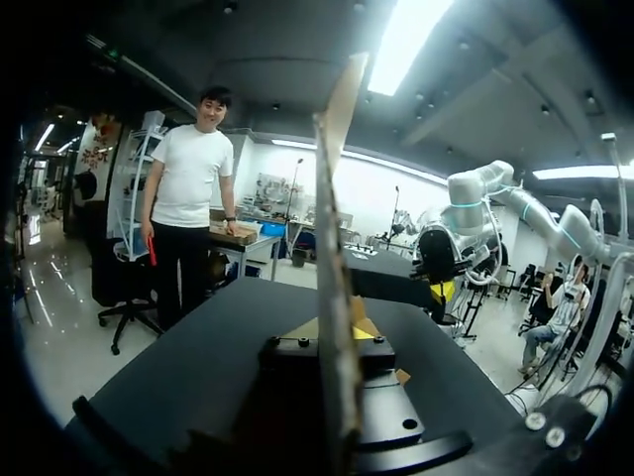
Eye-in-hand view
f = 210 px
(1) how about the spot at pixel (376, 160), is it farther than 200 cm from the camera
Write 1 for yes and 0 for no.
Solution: 1
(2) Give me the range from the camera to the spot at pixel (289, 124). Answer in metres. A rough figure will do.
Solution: 4.10 m
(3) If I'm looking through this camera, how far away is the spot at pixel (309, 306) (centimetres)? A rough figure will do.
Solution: 60 cm
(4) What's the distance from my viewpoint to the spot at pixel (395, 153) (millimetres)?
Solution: 4196 mm
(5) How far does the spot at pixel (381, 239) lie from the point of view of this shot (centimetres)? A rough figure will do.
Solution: 408 cm
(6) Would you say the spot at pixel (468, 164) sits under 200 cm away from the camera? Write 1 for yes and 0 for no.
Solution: 0
